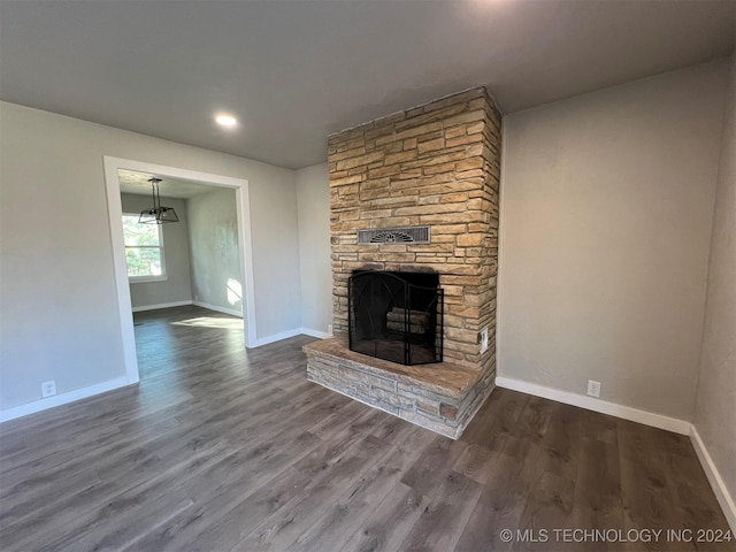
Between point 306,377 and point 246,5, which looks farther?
point 306,377

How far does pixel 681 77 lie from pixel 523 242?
4.50ft

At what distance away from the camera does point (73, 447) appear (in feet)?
6.61

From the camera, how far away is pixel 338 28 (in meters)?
1.54

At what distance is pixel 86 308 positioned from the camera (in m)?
2.69

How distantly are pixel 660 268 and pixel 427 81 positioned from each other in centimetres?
208

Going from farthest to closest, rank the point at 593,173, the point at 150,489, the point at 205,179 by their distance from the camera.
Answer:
1. the point at 205,179
2. the point at 593,173
3. the point at 150,489

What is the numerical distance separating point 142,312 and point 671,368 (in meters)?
8.12

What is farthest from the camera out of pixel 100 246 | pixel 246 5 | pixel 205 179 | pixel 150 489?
pixel 205 179

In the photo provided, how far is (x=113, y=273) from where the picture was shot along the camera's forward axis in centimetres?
283

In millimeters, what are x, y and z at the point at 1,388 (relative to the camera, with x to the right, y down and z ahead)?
(-2863, 876, 2309)

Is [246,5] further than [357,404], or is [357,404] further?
[357,404]

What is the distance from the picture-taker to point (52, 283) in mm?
2506

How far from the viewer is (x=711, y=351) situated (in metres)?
1.78

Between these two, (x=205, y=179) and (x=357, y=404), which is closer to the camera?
(x=357, y=404)

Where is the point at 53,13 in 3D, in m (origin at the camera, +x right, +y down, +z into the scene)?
(-1.50, -1.25, 1.41)

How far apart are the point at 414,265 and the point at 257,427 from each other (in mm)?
1764

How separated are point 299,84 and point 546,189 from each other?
2080 millimetres

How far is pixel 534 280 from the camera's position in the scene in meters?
2.54

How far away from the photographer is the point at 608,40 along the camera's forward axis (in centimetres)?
164

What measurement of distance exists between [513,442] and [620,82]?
2.61 m

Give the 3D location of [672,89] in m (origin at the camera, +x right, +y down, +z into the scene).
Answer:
(2.02, -1.24, 1.96)

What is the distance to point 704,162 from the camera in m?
1.89
